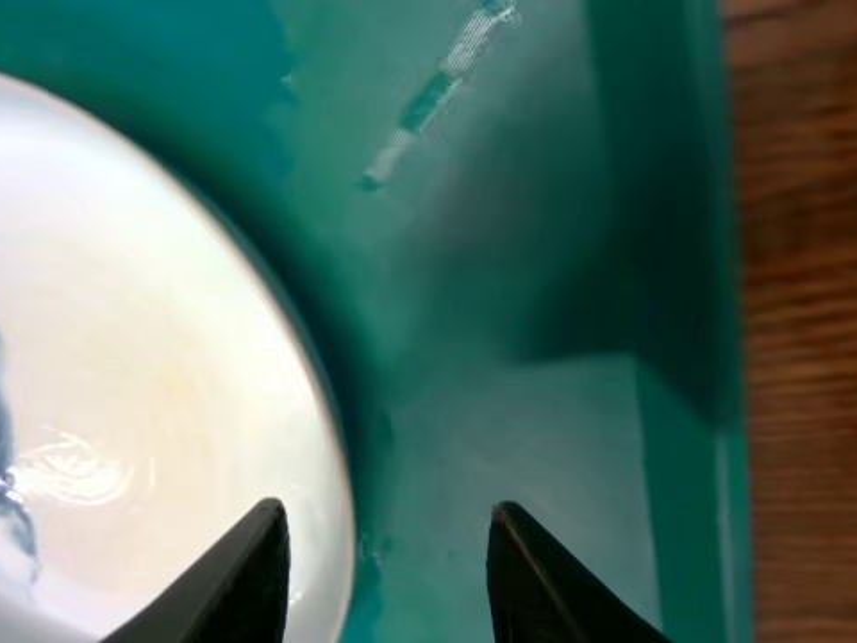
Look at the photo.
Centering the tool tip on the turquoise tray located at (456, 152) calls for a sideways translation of 1.3 centimeters right.
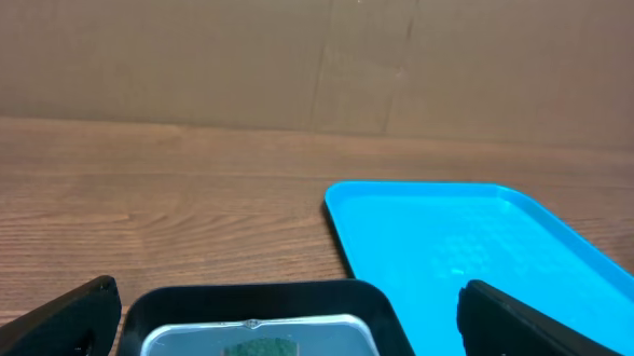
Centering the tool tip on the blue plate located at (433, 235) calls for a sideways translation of 16.7 centimeters right.
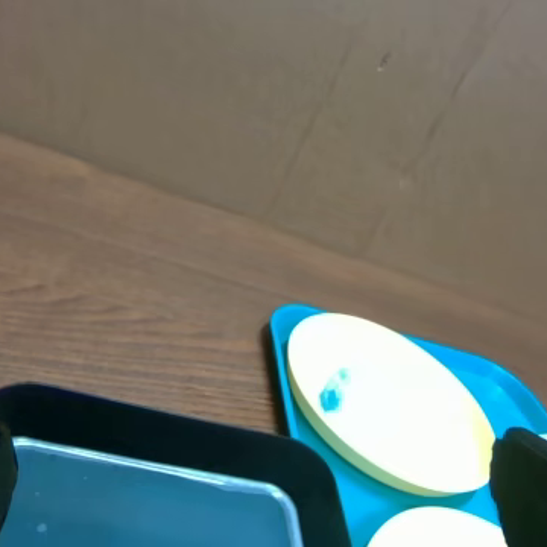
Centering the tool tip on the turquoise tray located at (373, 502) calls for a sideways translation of 7.7 centimeters right.
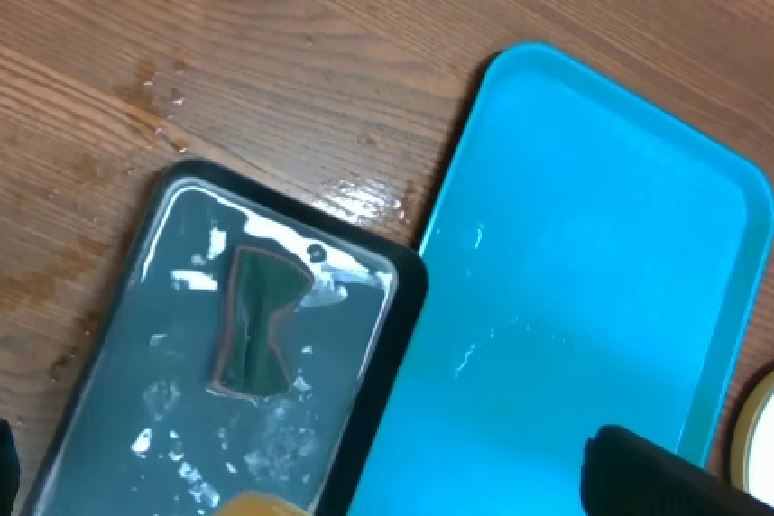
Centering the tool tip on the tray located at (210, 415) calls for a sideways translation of 5.9 centimeters left.
